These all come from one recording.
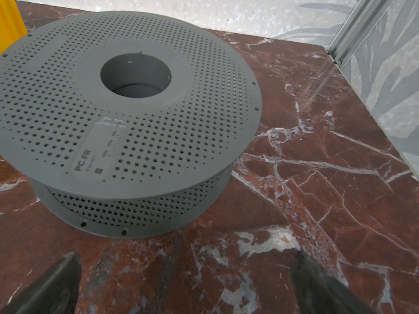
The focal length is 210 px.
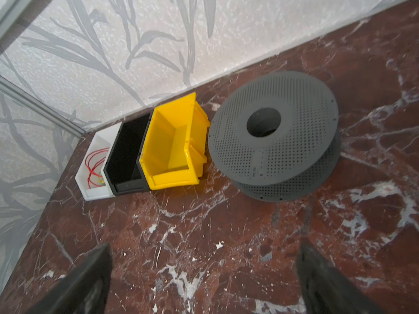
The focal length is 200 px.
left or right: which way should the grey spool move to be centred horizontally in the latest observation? left
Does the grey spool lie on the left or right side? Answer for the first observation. left
